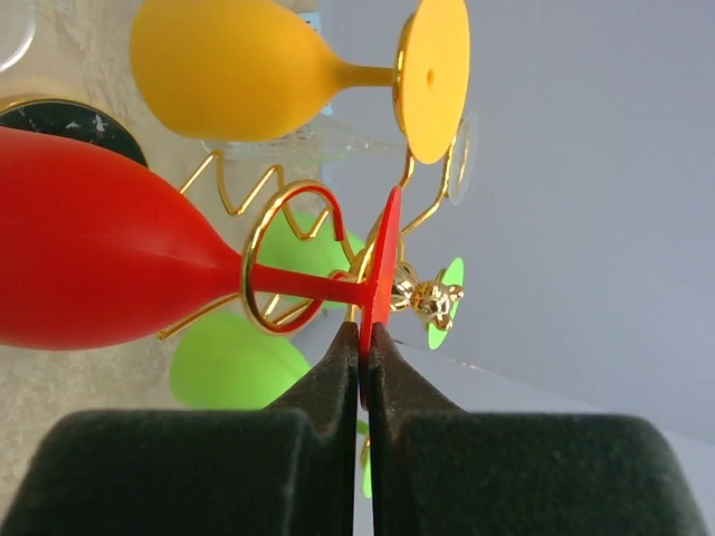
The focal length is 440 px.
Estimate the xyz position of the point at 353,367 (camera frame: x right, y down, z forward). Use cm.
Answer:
(-0.3, 2.1, 9.8)

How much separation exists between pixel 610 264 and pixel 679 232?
3.44 inches

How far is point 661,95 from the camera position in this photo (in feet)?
1.60

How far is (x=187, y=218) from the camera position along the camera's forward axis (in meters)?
0.15

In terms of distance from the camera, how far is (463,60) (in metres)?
0.22

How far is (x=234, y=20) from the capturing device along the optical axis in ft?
0.70

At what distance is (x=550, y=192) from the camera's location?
0.59 m

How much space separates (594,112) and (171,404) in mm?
626

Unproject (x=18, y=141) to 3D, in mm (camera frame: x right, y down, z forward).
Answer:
(-110, -42, 137)

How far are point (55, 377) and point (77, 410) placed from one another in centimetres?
4.8

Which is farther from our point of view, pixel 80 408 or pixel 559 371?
pixel 559 371

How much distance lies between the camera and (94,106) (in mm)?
364

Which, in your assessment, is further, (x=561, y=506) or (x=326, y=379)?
(x=326, y=379)

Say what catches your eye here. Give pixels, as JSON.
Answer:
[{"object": "red plastic wine glass", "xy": [101, 268]}, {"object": "gold wire tree-shaped rack", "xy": [428, 299]}]

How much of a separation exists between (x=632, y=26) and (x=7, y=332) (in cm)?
59.8

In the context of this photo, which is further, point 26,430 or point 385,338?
point 26,430

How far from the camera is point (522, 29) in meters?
0.52

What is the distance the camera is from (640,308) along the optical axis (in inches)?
23.74
